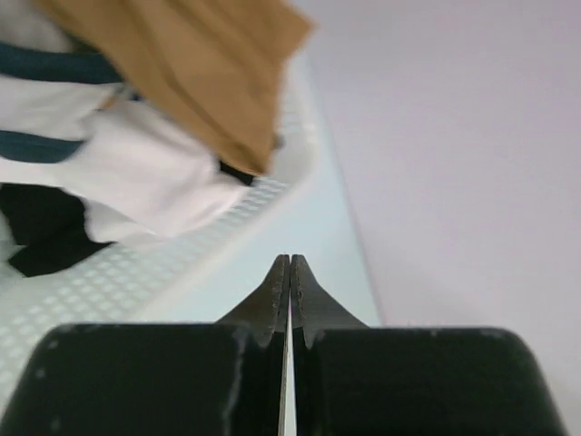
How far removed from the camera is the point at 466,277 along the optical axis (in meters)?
0.481

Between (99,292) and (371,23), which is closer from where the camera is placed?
(99,292)

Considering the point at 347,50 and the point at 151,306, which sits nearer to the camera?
the point at 151,306

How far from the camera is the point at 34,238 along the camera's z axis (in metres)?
0.243

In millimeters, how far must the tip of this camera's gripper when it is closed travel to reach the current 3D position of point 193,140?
120

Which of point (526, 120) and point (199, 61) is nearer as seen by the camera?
point (199, 61)

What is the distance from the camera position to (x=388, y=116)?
0.413 metres

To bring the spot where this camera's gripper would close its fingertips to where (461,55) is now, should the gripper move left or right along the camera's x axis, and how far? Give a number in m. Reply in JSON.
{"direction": "right", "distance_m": 0.158}

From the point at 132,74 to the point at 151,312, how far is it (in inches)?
5.81

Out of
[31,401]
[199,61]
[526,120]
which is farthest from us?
[526,120]

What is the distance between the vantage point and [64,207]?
24.5 cm

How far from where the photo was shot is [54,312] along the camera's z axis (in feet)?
0.776

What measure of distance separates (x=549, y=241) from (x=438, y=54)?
0.233 m

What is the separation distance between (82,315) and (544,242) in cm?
44.5

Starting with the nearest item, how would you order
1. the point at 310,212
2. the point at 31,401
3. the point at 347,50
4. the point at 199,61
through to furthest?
1. the point at 31,401
2. the point at 199,61
3. the point at 347,50
4. the point at 310,212

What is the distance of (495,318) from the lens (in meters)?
0.491

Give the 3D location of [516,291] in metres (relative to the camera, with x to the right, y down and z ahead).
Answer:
(0.282, 0.093, 0.441)

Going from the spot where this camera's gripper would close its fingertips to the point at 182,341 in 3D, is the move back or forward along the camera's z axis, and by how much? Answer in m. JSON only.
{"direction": "back", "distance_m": 0.117}

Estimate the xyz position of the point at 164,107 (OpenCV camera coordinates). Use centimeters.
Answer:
(-7.8, -6.6, 20.8)

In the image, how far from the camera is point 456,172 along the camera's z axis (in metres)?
0.400

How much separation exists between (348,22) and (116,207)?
1.020 ft

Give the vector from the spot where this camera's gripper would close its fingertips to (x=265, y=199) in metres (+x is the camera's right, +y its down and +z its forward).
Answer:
(-0.024, -0.034, 0.165)

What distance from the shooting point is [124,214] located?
0.710 ft

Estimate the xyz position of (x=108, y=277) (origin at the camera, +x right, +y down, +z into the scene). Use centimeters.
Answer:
(-13.8, 4.4, 25.7)

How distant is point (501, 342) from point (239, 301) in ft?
1.311

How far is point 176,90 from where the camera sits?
210 mm

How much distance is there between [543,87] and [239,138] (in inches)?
10.52
